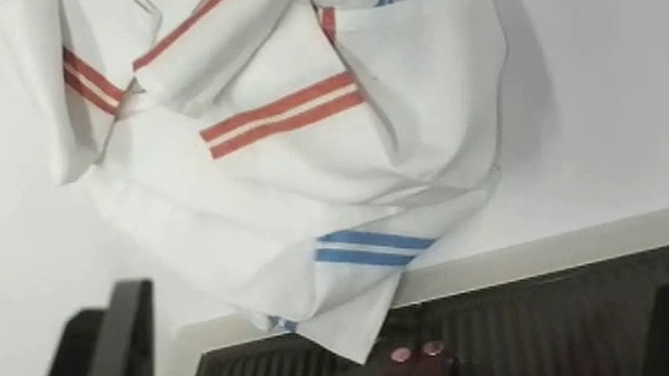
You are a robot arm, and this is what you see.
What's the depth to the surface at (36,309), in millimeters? 859 millimeters
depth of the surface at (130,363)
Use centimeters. 12.6 centimeters
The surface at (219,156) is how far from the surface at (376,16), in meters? 0.162 meters
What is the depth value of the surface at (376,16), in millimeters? 607 millimeters
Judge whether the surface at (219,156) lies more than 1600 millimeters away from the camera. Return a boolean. False
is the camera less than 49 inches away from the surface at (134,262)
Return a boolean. True
